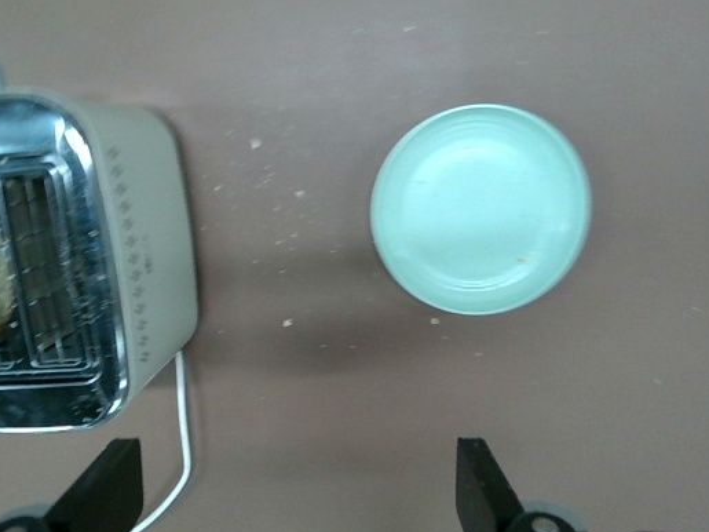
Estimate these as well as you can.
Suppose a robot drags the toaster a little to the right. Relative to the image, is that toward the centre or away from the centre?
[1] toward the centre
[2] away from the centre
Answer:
[1] toward the centre
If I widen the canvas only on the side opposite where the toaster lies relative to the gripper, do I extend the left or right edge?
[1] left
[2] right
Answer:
[2] right
